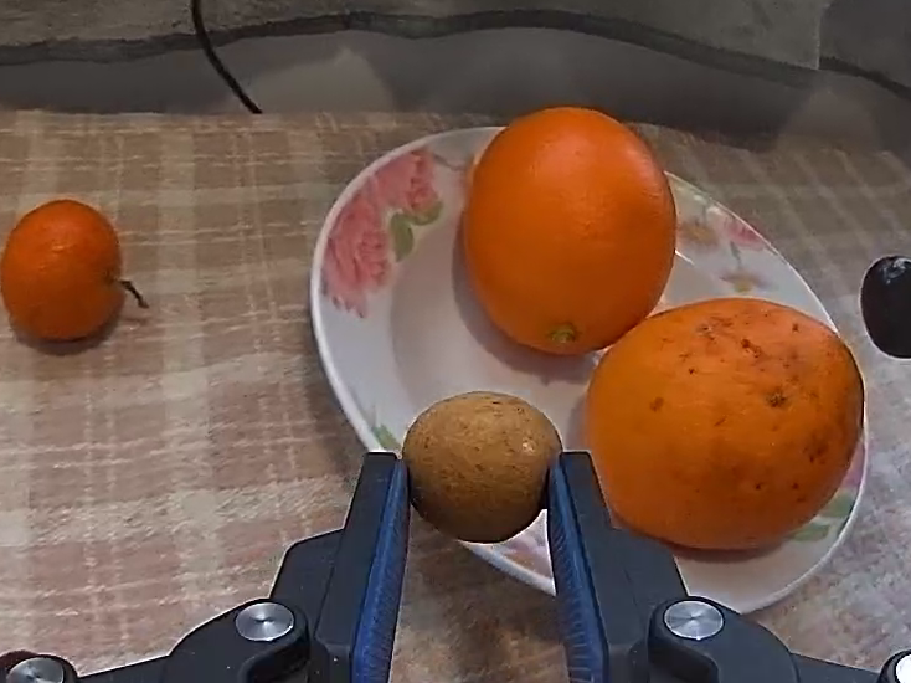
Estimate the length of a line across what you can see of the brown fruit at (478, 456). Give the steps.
True size ≈ 2.4 cm
Opposite edges: (452, 535), (499, 394)
Apparent size = √((499 − 452)² + (535 − 394)²) = 149 px
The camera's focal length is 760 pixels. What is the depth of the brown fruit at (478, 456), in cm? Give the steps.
Depth = focal length × true size ÷ apparent size = 760 × 2.4 ÷ 149 = 12.2 cm
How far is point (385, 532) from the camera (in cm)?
9.9
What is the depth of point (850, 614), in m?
0.205
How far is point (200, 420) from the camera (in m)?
0.189
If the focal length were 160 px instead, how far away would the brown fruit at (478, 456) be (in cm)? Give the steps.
Depth = focal length × true size ÷ apparent size = 160 × 2.4 ÷ 149 = 2.6 cm
